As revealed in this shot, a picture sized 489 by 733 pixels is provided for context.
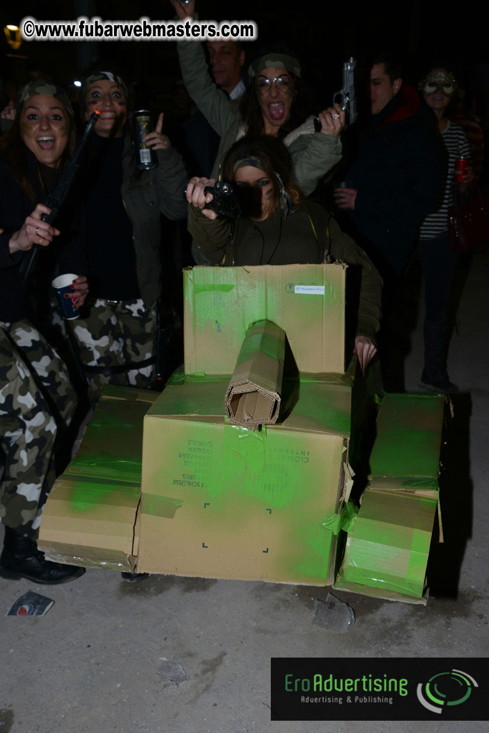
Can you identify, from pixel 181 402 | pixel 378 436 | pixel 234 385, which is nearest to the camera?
pixel 234 385

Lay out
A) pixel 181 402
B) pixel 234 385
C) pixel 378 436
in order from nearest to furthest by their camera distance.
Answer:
pixel 234 385 → pixel 181 402 → pixel 378 436

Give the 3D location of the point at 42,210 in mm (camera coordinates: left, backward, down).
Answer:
(720, -2100, -556)

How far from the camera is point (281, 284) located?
195 centimetres

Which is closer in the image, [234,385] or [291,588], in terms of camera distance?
[234,385]

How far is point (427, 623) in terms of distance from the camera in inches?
83.5

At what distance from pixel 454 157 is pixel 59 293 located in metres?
2.60

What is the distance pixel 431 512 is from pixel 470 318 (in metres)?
3.93

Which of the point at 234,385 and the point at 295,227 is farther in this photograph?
the point at 295,227

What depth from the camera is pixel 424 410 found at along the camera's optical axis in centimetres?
220

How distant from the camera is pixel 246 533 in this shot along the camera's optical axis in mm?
1807

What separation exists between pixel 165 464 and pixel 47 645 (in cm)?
87

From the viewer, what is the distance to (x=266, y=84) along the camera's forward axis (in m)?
2.76

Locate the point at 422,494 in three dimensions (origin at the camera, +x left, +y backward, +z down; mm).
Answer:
(-546, -1809, 391)

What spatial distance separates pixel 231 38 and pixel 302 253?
1880 millimetres

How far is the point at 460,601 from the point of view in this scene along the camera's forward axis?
7.31 feet

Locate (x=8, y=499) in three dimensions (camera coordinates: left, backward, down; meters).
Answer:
(0.92, -2.30, 0.52)

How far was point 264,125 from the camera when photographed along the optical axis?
284 centimetres

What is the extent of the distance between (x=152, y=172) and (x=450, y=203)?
1.94 meters

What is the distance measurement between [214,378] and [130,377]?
1.00m

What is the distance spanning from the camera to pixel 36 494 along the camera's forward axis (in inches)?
91.7

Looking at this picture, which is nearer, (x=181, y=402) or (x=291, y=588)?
(x=181, y=402)

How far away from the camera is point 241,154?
2348 mm
